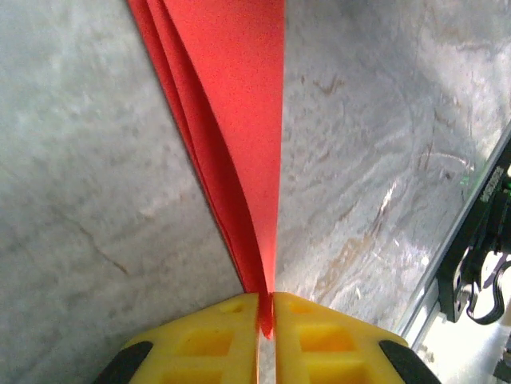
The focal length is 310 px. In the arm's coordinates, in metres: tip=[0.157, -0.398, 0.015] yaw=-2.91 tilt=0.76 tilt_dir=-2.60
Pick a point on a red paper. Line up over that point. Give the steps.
Red paper: at (215, 50)
Where the gripper would land: (256, 305)
Gap right in the picture ≈ -0.014 m
Gap up in the picture ≈ 0.070 m
Picture right, in the arm's axes = (cos(yaw), sin(yaw)) = (cos(-2.91), sin(-2.91)) = (-0.973, -0.230)
Picture up, in the arm's axes = (-sin(yaw), cos(yaw)) = (0.230, -0.973)
Move = gap right * picture right + gap up * picture up = -0.014 * (-0.973, -0.230) + 0.070 * (0.230, -0.973) = (0.030, -0.065) m
New position = tip + move = (0.157, -0.398) + (0.030, -0.065) = (0.187, -0.463) m
Distance to move = sqrt(0.030^2 + (-0.065)^2) = 0.072 m
Lined up already (within 0.02 m)? 0.072 >= 0.02, so no
